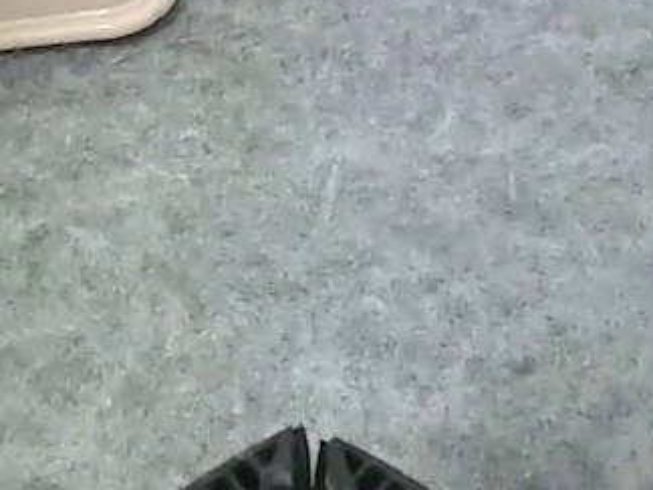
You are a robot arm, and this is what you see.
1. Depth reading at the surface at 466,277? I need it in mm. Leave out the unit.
198
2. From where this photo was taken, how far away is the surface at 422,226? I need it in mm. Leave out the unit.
206
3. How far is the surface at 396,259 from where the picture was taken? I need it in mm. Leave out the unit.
203
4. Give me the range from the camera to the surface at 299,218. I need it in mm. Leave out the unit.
213
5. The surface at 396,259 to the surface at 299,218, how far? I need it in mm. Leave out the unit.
26
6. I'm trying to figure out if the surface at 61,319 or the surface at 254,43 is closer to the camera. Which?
surface at 61,319
